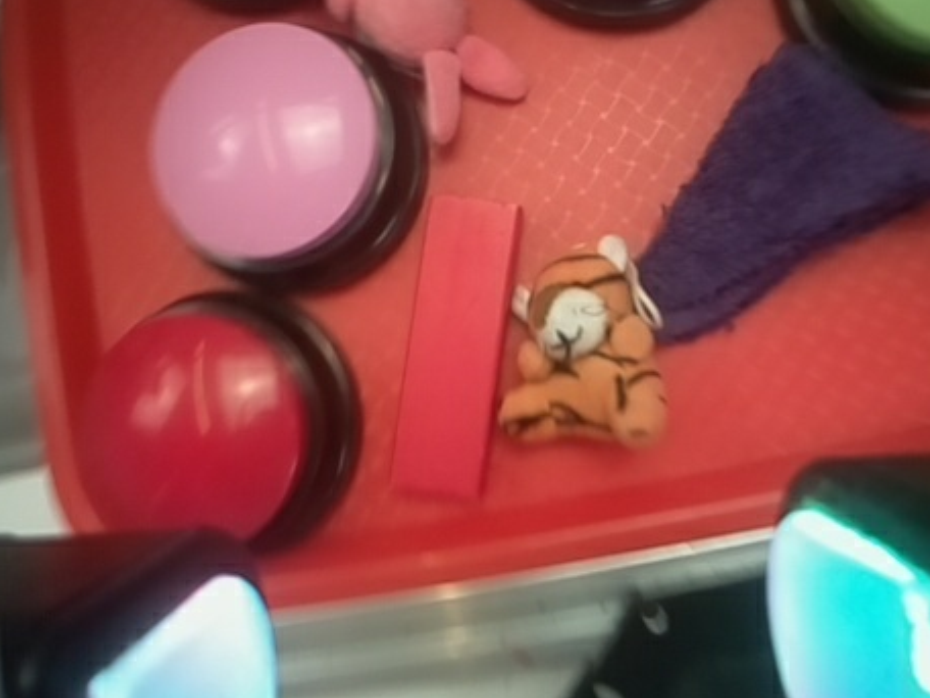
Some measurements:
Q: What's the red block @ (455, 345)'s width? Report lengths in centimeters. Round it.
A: The breadth of the red block @ (455, 345) is about 3 cm.
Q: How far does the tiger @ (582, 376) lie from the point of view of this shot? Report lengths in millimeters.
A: The tiger @ (582, 376) lies at roughly 191 mm from the camera.
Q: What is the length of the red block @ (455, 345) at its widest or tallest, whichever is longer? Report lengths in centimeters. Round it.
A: The real-world length of the red block @ (455, 345) comes to approximately 9 cm.
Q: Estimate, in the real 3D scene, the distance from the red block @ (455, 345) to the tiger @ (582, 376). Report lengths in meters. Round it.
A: distance from the red block @ (455, 345) to the tiger @ (582, 376) is roughly 0.04 m
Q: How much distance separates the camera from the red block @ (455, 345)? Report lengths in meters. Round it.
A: The camera is separated from the red block @ (455, 345) by 0.20 m.
